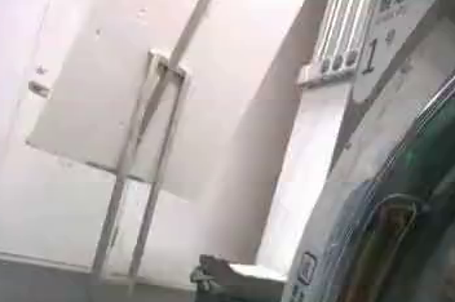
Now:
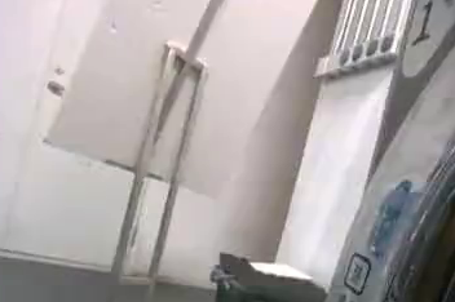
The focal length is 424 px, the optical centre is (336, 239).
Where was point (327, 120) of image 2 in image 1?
[308, 125]
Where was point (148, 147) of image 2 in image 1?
[129, 150]
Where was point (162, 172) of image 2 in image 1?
[143, 174]
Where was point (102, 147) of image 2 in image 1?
[83, 149]
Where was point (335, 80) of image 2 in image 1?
[316, 88]
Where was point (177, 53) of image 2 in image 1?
[161, 60]
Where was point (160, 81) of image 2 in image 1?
[143, 87]
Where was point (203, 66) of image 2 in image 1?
[186, 72]
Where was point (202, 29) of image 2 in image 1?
[185, 36]
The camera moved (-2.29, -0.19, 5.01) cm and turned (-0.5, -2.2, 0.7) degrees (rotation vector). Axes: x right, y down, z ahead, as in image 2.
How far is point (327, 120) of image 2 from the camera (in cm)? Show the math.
Same point in image 1: (308, 125)
Lens distortion: small
With the camera's turn undone = (308, 125) rotated by (0.5, 2.2, -0.7) degrees = (323, 121)
Parallax in x = 323 - 327 = -4 px, too small to triangulate
Estimated depth: about 190.0 cm
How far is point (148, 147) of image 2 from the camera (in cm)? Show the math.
Same point in image 1: (129, 150)
Lens distortion: small
With the camera's turn undone = (129, 150) rotated by (0.5, 2.2, -0.7) degrees = (147, 150)
Parallax in y = 150 - 147 = 3 px, too small to triangulate
Estimated depth: about 126.3 cm
